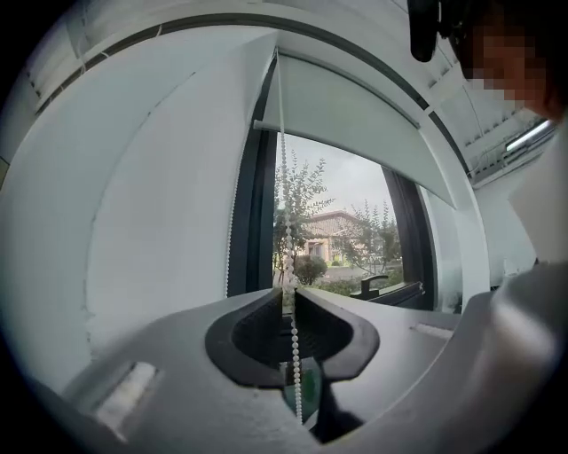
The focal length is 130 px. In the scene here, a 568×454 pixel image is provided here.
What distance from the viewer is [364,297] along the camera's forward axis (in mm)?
348

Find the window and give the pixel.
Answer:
(342, 238)

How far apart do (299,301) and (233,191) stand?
0.784 ft

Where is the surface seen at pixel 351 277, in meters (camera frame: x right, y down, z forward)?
(0.215, 0.170, 0.388)

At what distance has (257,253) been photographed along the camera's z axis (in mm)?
281

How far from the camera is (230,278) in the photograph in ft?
0.70

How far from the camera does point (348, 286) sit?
0.38 m

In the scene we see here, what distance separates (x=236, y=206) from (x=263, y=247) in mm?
104

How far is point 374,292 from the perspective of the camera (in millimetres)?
362

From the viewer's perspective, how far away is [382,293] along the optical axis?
0.36 m

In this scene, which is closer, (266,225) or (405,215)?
(266,225)

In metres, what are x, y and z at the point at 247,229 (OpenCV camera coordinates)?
(-0.072, 0.008, 0.250)

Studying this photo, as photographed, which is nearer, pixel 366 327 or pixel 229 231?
pixel 366 327

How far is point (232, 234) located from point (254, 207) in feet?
0.29

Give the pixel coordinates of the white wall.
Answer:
(151, 205)

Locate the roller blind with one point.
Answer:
(354, 116)

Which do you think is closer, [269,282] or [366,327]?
[366,327]

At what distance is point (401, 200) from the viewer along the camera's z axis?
51.3cm

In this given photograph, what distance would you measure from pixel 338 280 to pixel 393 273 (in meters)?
0.28

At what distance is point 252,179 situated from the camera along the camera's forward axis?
0.920ft
